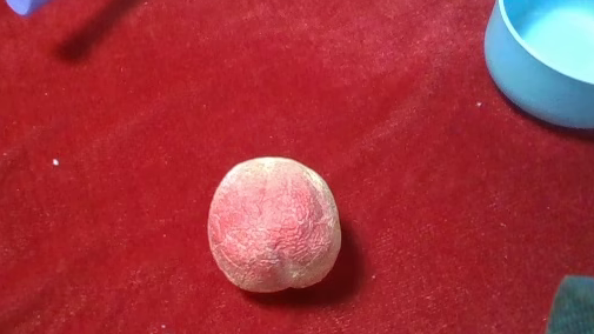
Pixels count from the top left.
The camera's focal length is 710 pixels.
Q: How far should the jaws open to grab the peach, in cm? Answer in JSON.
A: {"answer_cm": 6}
